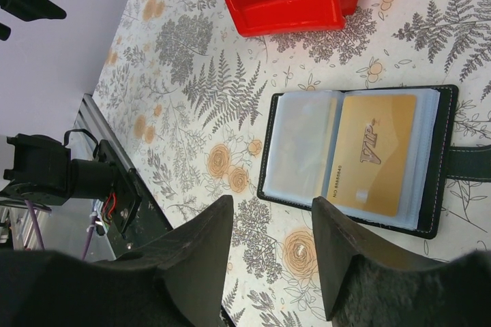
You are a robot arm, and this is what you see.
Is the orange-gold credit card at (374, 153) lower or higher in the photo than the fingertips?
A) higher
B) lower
A
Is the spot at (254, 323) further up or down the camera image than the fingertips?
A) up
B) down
B
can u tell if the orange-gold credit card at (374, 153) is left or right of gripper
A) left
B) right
B
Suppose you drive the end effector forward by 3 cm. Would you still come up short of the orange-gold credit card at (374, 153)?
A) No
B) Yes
B
